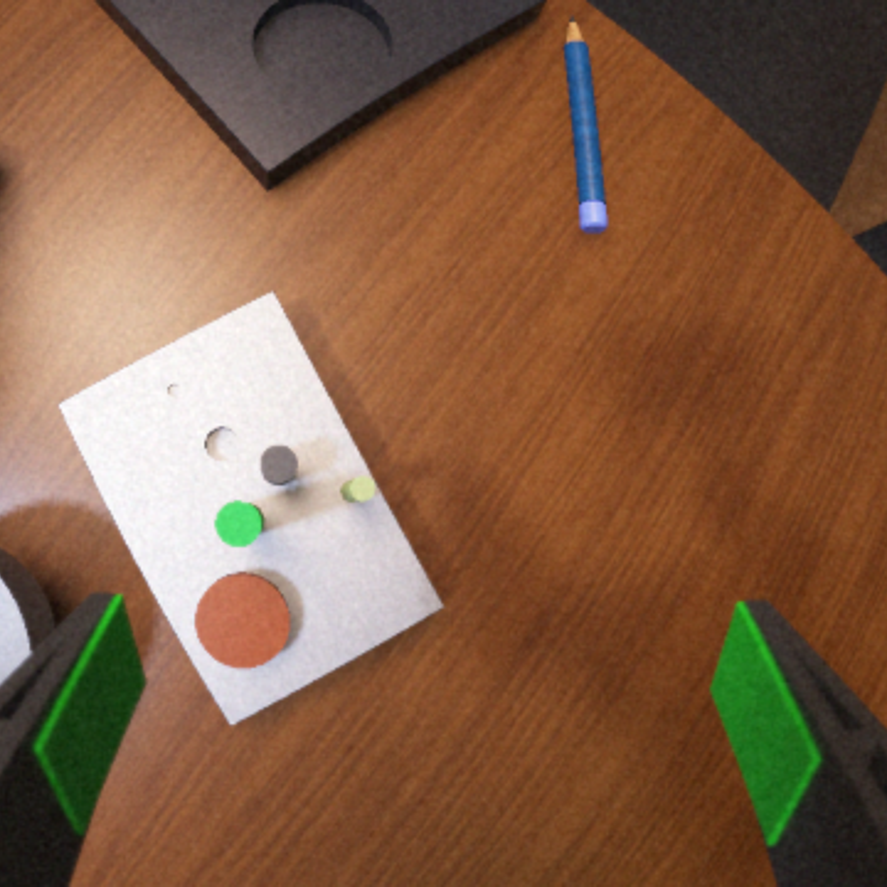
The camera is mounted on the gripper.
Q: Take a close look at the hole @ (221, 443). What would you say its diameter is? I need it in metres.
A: Approx. 0.01 metres.
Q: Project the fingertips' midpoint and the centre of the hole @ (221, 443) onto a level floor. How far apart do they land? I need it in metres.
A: Approx. 0.05 metres.
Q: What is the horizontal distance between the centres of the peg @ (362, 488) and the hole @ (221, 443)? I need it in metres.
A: Approx. 0.04 metres.
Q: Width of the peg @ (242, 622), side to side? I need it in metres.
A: Approx. 0.03 metres.
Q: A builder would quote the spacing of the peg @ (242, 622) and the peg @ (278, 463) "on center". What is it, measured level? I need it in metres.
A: Approx. 0.05 metres.
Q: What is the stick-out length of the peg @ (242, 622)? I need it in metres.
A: Approx. 0.01 metres.
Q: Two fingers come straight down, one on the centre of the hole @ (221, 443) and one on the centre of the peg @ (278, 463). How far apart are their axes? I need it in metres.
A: Approx. 0.02 metres.
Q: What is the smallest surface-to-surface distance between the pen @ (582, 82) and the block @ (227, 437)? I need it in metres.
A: Approx. 0.12 metres.
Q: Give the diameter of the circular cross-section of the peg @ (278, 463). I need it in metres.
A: Approx. 0.01 metres.
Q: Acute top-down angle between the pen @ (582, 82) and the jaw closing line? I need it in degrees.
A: Approx. 89 degrees.
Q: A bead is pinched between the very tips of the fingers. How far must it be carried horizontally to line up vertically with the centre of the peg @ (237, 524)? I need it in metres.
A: Approx. 0.03 metres.
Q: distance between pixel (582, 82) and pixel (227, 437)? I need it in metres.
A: Approx. 0.20 metres.
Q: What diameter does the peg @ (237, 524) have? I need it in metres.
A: Approx. 0.01 metres.
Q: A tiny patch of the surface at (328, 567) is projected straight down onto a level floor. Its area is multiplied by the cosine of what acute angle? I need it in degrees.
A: Approx. 0 degrees.
